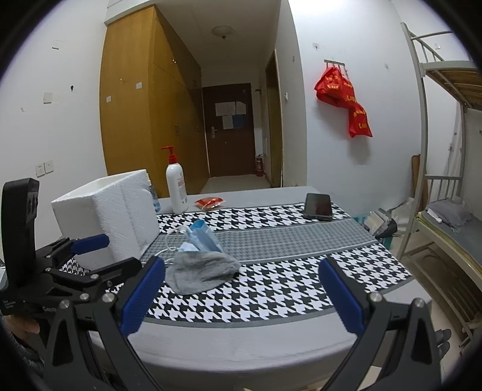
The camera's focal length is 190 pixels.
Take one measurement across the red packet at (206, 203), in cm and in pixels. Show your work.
Real size ≈ 8.5 cm
Edge pixels: (195, 205), (222, 202)
Size in pixels = sqrt((222 - 195)^2 + (205 - 202)^2) = 27 px
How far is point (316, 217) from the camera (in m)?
0.434
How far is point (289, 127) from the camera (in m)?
1.746
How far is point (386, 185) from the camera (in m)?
1.434
